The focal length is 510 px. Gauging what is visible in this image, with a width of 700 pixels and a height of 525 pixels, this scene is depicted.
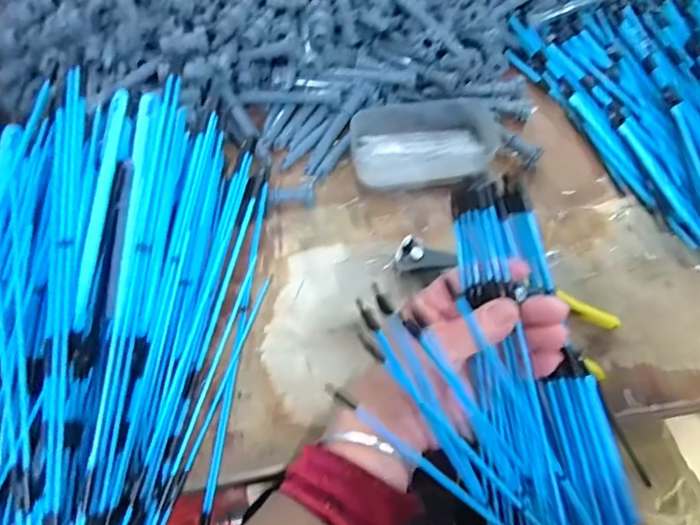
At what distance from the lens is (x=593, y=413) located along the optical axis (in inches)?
12.04

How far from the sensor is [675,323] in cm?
37.8

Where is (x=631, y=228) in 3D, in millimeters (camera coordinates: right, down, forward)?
(234, -28, 422)

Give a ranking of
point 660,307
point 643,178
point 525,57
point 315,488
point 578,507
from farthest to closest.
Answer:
point 525,57 → point 643,178 → point 660,307 → point 578,507 → point 315,488

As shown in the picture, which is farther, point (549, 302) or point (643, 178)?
point (643, 178)

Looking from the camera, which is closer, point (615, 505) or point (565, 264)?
point (615, 505)

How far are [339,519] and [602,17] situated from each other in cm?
49.7

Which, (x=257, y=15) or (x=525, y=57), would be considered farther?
(x=525, y=57)

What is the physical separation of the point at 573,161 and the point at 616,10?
17.1cm

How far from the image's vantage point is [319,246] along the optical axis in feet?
1.318

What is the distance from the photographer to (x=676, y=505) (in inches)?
23.46

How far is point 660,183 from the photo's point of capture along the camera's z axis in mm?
416

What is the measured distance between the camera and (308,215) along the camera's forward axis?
0.416 m

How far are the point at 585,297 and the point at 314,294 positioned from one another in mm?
208

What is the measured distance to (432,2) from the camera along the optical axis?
0.458 m

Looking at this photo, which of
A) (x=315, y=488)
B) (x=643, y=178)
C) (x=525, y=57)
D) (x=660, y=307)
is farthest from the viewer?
(x=525, y=57)

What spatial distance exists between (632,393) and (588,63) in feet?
0.975

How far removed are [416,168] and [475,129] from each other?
74 mm

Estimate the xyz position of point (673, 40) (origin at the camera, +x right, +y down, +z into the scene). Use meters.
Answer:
(0.291, -0.200, 0.458)

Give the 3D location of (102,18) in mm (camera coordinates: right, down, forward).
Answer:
(-213, -211, 440)

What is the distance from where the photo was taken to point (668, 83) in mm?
439

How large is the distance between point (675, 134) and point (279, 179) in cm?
33.0

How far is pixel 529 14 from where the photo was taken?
49.8 cm
